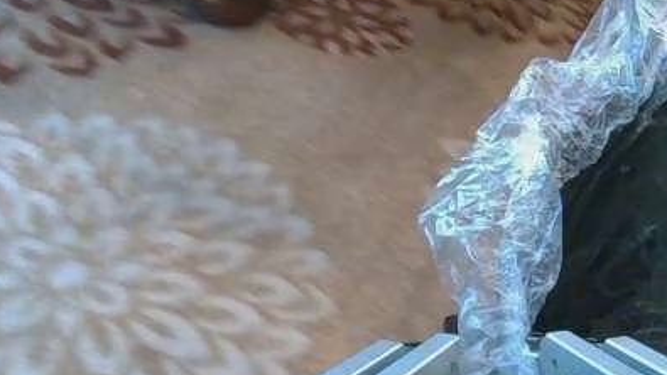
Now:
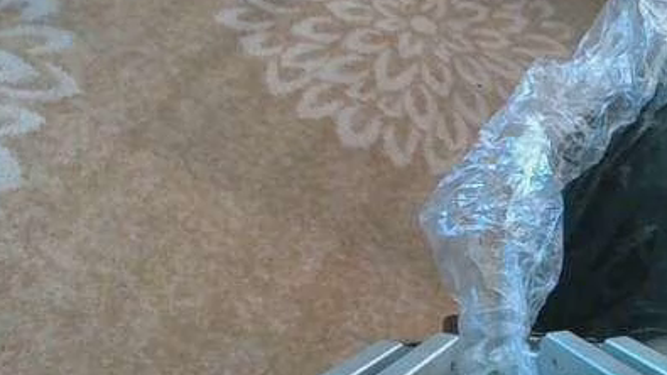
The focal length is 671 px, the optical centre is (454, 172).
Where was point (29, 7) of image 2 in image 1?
[291, 232]
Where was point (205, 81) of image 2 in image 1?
[433, 294]
